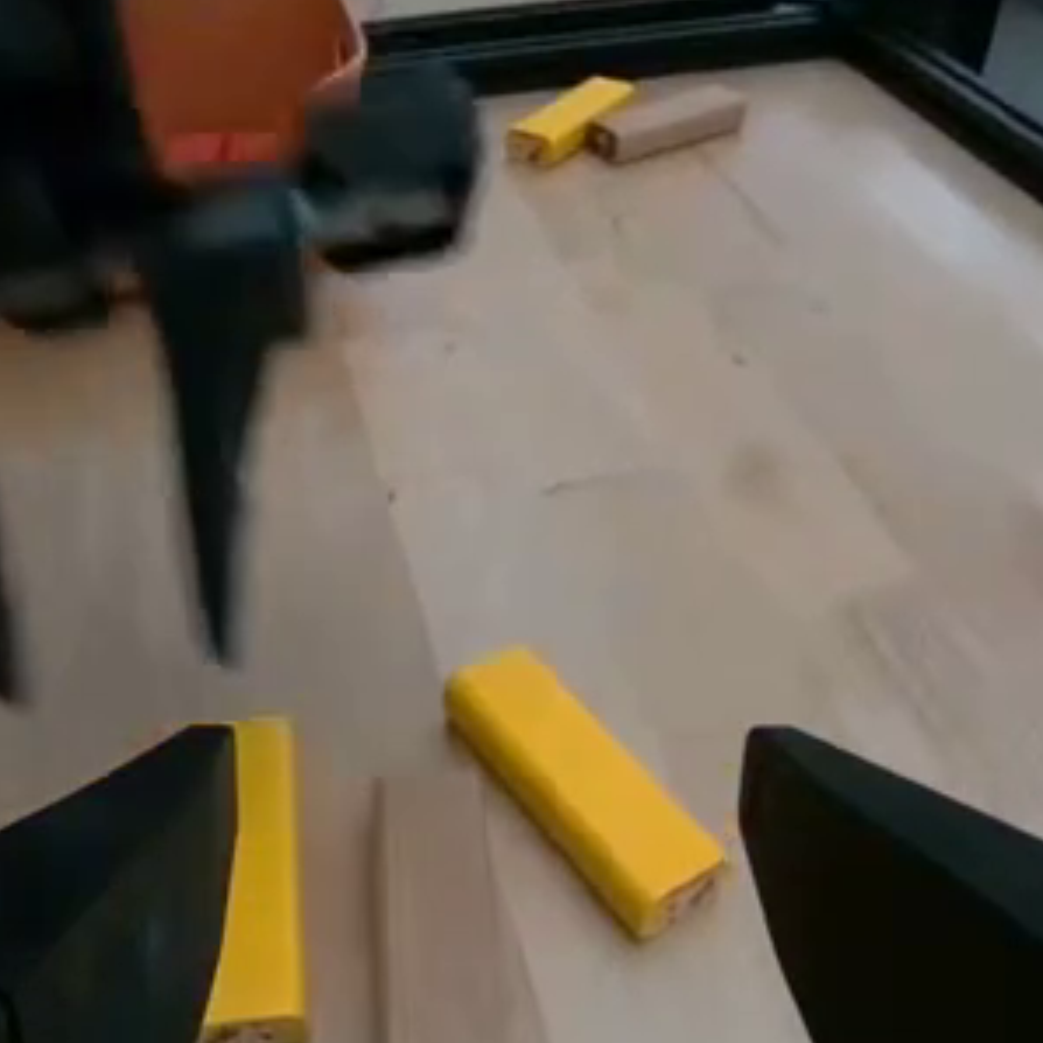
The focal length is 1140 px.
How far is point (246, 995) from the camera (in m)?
0.219
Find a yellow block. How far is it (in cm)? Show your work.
Location: (635, 841)
Edge pixels: (465, 670), (690, 905)
Size in the image = √((690 - 465)² + (905 - 670)²) = 325 px
True size ≈ 7.4 cm
Depth = focal length × true size / size in the image = 1140 × 7.4 / 325 = 26.0 cm
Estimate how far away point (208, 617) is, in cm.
21.9
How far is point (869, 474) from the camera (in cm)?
34.3
